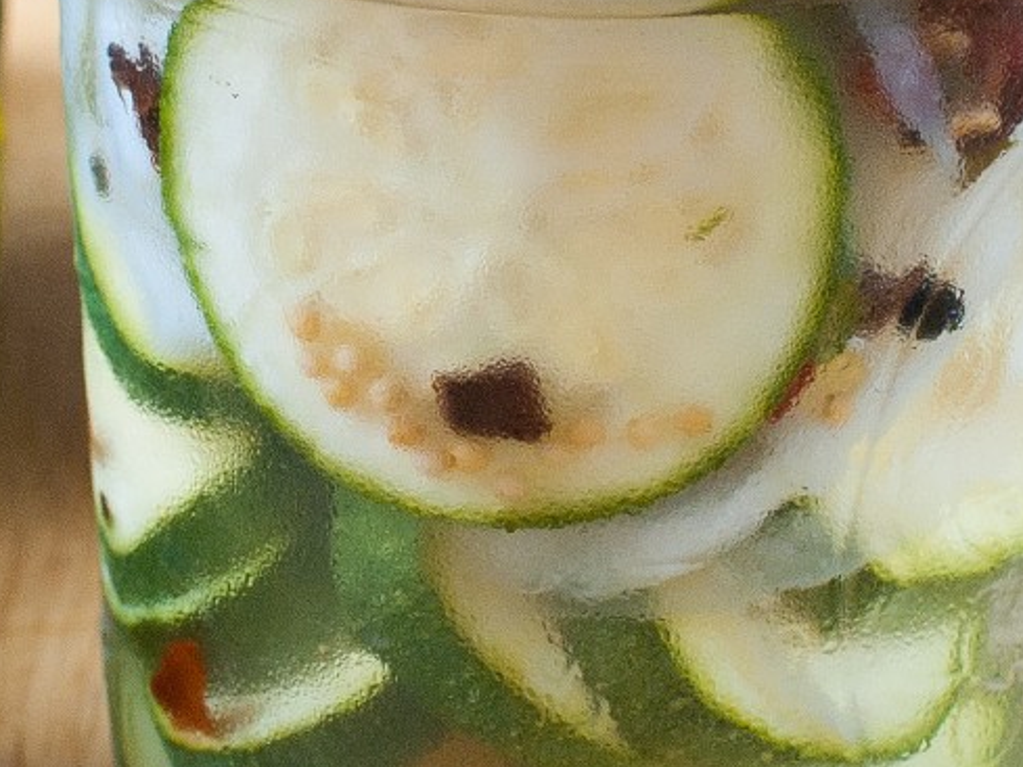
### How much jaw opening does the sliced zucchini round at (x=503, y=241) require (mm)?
48 millimeters

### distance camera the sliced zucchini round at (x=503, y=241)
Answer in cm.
33.7 centimeters

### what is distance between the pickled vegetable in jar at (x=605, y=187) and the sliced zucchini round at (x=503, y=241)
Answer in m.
0.009 meters

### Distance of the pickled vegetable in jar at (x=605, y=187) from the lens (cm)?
33.4 centimeters

